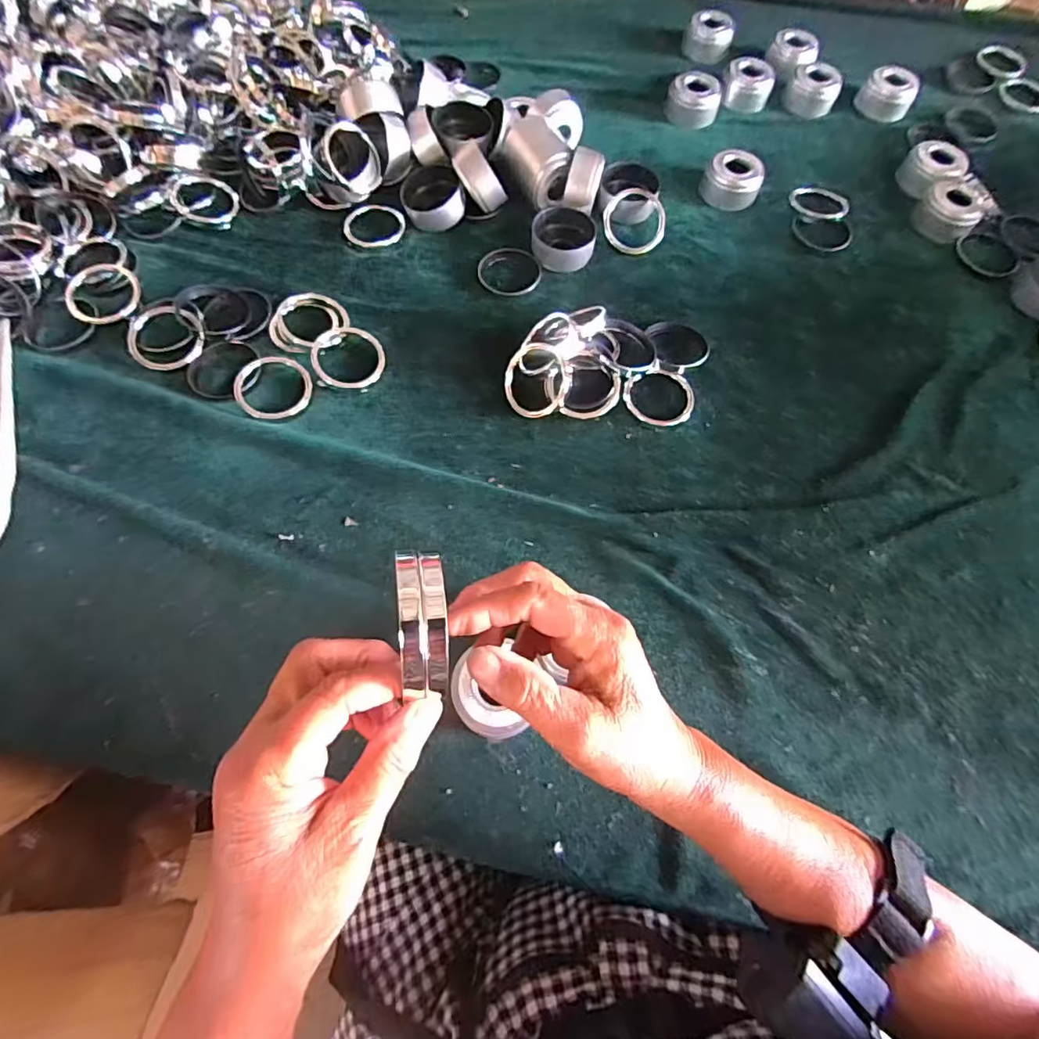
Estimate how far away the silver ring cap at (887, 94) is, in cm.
69.2
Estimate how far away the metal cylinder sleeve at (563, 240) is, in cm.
57.0
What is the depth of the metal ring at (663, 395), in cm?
50.7
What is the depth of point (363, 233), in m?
0.59
